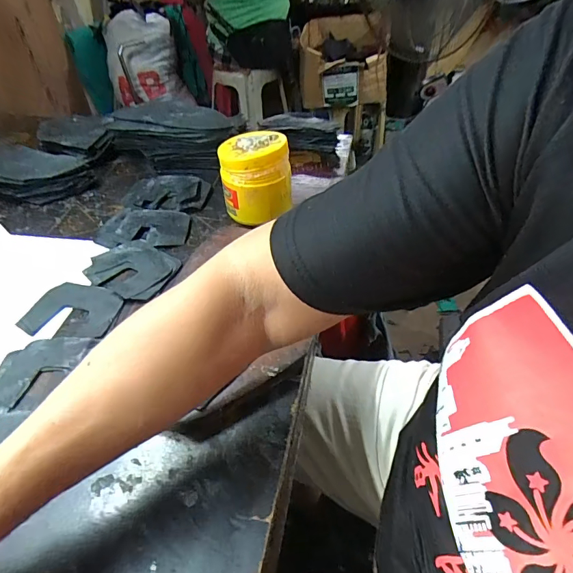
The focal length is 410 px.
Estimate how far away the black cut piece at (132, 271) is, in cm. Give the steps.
Edges: (95, 256), (162, 288)
True size ≈ 9.4 cm
Size in the image = √((162 − 95)² + (288 − 256)²) = 74 px
Depth = focal length × true size ÷ size in the image = 410 × 9.4 ÷ 74 = 52.1 cm
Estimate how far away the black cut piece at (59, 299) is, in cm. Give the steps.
Edges: (17, 326), (122, 300)
True size ≈ 12.6 cm
Size in the image = √((122 − 17)² + (326 − 300)²) = 108 px
Depth = focal length × true size ÷ size in the image = 410 × 12.6 ÷ 108 = 47.8 cm
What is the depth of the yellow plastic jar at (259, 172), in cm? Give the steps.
Edges: (254, 130), (254, 226)
True size ≈ 13.1 cm
Size in the image = 226 − 130 = 96 px
Depth = focal length × true size ÷ size in the image = 410 × 13.1 ÷ 96 = 55.9 cm
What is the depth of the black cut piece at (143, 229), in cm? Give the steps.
Edges: (98, 229), (190, 228)
True size ≈ 12.8 cm
Size in the image = √((190 − 98)² + (229 − 228)²) = 92 px
Depth = focal length × true size ÷ size in the image = 410 × 12.8 ÷ 92 = 57.0 cm
